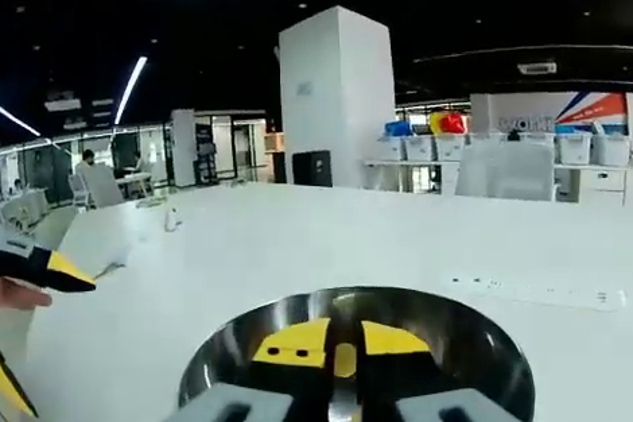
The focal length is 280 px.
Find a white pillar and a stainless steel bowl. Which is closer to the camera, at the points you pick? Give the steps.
White pillar: pixel (334, 55), depth ~ 272.2 cm
Stainless steel bowl: pixel (472, 348), depth ~ 15.3 cm
Compare the depths: 15.3 < 272.2
Answer: stainless steel bowl
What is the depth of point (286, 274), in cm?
45.8
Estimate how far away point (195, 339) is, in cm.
27.0
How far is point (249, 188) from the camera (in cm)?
150.9
